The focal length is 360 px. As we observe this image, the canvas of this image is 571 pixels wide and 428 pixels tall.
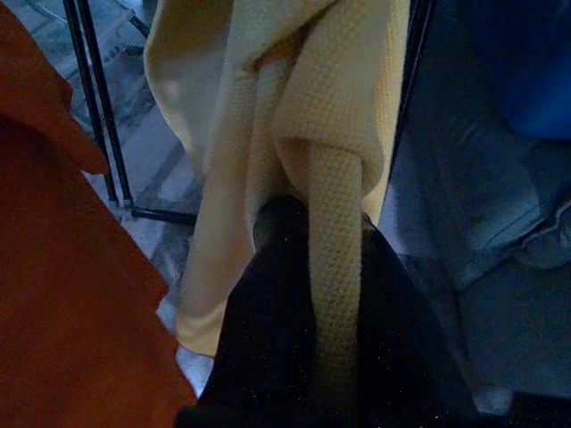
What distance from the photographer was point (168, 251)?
782 millimetres

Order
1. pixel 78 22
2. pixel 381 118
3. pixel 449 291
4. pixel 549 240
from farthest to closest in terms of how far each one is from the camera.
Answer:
pixel 449 291 → pixel 78 22 → pixel 549 240 → pixel 381 118

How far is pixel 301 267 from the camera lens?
2.37 inches

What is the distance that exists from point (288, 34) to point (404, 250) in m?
0.769

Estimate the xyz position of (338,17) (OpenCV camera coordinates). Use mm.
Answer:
(9, -31, 57)

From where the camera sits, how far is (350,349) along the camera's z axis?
5.6 cm

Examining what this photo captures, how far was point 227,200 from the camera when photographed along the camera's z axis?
0.353 feet

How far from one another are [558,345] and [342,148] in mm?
520

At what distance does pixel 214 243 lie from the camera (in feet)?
0.383

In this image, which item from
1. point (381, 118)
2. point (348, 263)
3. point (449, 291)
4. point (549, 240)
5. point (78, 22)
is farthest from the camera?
point (449, 291)

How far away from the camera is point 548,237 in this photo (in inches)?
16.42

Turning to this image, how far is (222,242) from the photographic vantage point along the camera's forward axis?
11.5cm

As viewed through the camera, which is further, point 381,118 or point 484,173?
point 484,173

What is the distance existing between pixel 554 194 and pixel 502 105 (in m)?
0.133

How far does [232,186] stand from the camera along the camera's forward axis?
10.1 cm

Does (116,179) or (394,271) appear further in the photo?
(116,179)

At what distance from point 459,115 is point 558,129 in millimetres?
173

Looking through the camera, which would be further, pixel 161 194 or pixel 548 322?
pixel 161 194

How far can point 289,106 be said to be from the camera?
0.197ft

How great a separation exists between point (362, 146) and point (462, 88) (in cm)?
57.6

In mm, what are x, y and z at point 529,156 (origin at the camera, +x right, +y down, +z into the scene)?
(289, -61, 421)

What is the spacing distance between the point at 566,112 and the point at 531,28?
10.8cm

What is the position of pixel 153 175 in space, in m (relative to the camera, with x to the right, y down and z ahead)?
(-0.319, -0.080, 0.873)
